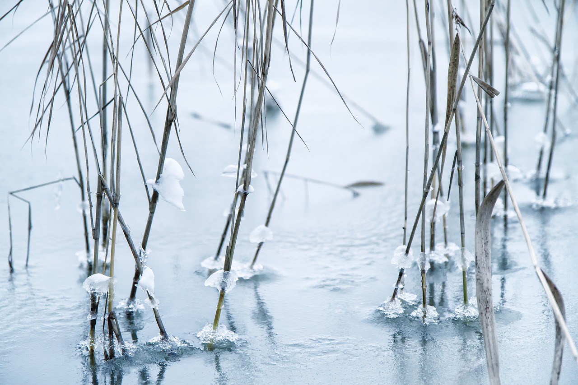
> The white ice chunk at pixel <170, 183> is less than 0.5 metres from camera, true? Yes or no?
no
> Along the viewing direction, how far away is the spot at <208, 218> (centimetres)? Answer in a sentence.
Looking through the camera, the spot at <208, 218> is about 156.8 centimetres away.
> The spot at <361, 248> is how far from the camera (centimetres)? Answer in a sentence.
From the viewpoint of this photo, the spot at <361, 248> is 142.5 centimetres away.
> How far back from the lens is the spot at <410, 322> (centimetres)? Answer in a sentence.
From where the picture was taken, the spot at <410, 322> is about 117.1 centimetres away.
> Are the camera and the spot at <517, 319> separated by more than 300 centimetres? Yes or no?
no
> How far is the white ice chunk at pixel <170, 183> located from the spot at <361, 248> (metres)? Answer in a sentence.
Going straight from the white ice chunk at pixel <170, 183> to the spot at <361, 248> covers 0.466 metres.
